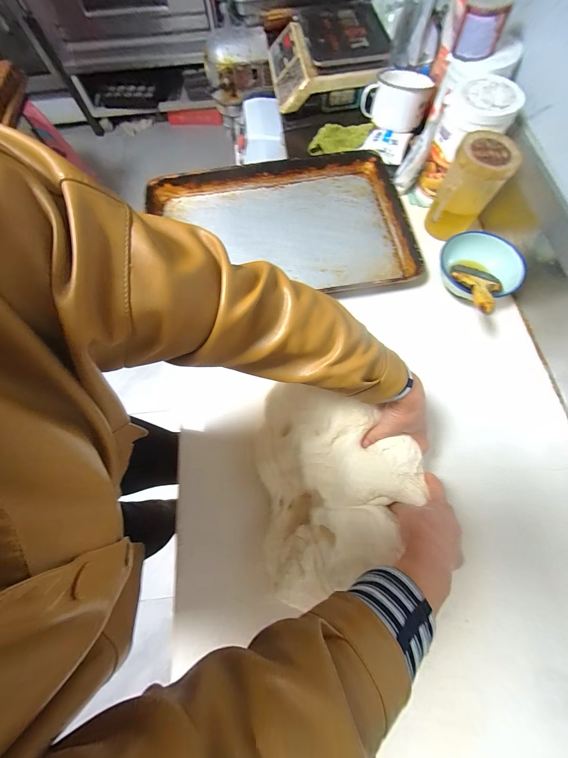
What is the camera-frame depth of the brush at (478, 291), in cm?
49.8
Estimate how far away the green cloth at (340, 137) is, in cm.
73.4
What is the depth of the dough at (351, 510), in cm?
39.9
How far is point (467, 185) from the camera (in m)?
0.510
